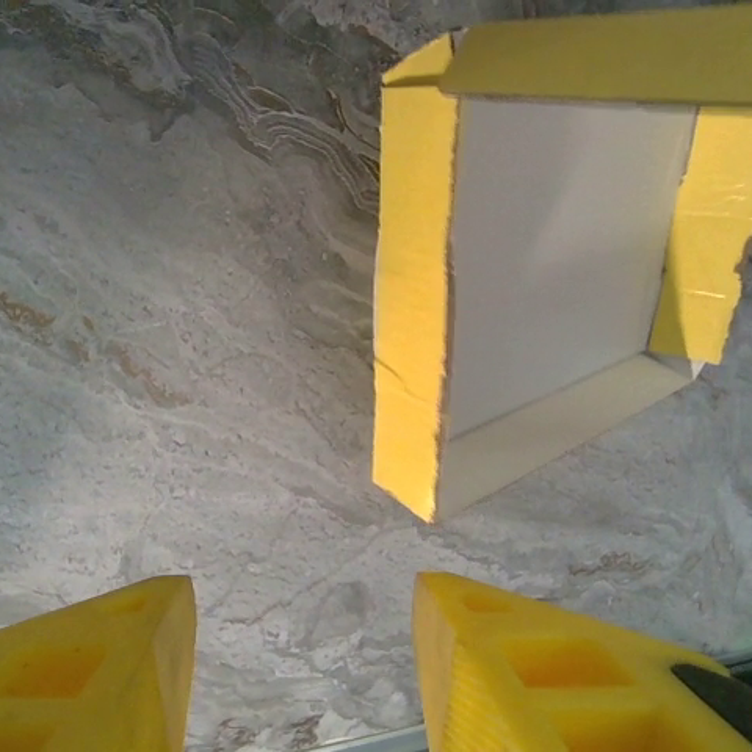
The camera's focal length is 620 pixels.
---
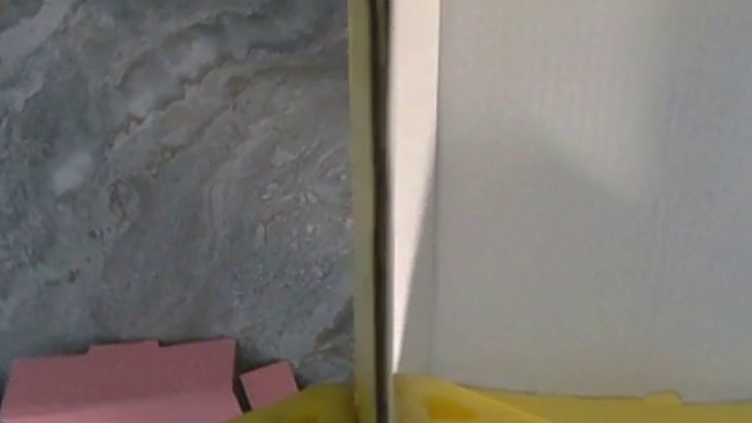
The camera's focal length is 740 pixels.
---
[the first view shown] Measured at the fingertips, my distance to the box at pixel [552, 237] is 21 centimeters.
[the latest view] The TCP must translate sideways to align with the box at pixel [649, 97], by 9 centimeters right.
